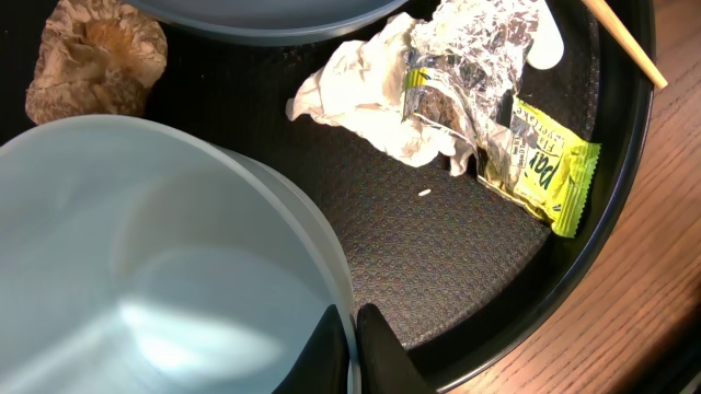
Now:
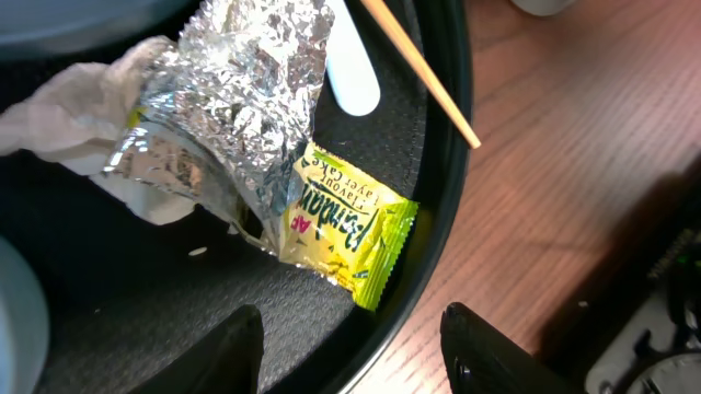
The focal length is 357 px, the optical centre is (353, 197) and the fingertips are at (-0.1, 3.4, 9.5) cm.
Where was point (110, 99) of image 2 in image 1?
[372, 67]
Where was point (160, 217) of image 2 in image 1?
[414, 161]
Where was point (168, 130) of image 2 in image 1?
[442, 85]
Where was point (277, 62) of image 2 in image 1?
[499, 26]
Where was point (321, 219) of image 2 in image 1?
[521, 161]
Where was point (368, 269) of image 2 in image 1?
[560, 204]
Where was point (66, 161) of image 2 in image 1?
[341, 119]
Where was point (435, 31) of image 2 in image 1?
out of view
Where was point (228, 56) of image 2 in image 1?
[466, 24]
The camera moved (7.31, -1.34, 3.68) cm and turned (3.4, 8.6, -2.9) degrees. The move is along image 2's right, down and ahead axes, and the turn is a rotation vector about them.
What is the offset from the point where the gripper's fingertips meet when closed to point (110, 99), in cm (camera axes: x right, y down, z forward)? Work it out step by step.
Match in image 1: (372, 67)
Lens distortion: small
Without the rotation = (372, 67) rotated by (-3.4, -8.6, 2.9) degrees = (324, 90)
Shift in x = 324 - 110 = 214 px
Pixels from centre = 324 - 353 = -29 px
Depth = (focal length * move right - pixels from centre * move ahead) / shift = (357 * 7.31 - (-29) * 3.68) / 214 = (2609.67 - (-106.72)) / 214 = 2716.39 / 214 = 12.7 cm
Right of the camera: about -8.8 cm
Down from the camera: about -3.5 cm
Offset = (right, down, depth) - fingertips = (-8.8, -3.5, 12.7) - (-0.1, 3.4, 9.5) = (-8.7, -6.9, 3.2) cm
Would the fingertips close on that exact spot? no
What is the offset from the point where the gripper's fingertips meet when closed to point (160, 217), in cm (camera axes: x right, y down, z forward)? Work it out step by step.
Match in image 1: (414, 161)
Lens distortion: small
Without the rotation = (414, 161) rotated by (-3.4, -8.6, 2.9) degrees = (361, 184)
Shift in x = 361 - 160 = 201 px
Pixels from centre = 361 - 353 = 8 px
Depth = (focal length * move right - pixels from centre * move ahead) / shift = (357 * 7.31 - 8 * 3.68) / 201 = (2609.67 - 29.44) / 201 = 2580.23 / 201 = 12.8 cm
Right of the camera = (x - centre x) * depth / focal length = (160 - 353) * 12.8 / 357 = -6.9 cm
Down from the camera = (y - centre y) * depth / focal length = (217 - 197) * 12.8 / 357 = 0.7 cm
Offset = (right, down, depth) - fingertips = (-6.9, 0.7, 12.8) - (-0.1, 3.4, 9.5) = (-6.8, -2.7, 3.3) cm
Would the fingertips close on that exact spot? no
